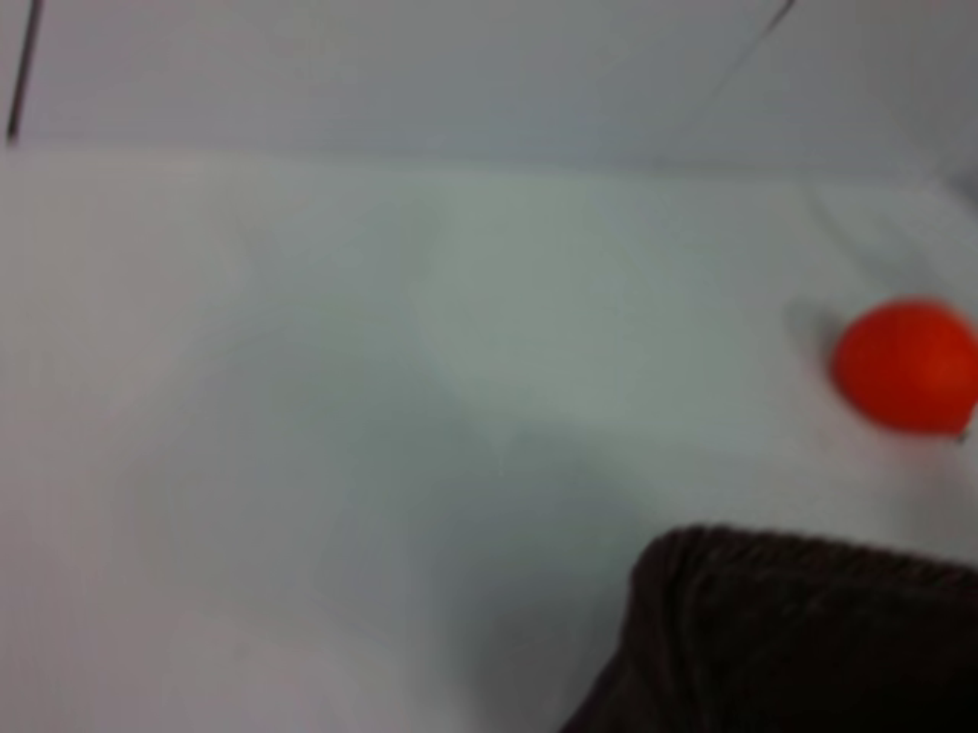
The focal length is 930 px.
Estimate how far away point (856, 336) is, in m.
0.491
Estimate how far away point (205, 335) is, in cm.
34.9
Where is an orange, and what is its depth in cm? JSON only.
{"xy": [905, 359], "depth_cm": 46.4}
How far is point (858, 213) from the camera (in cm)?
65.9
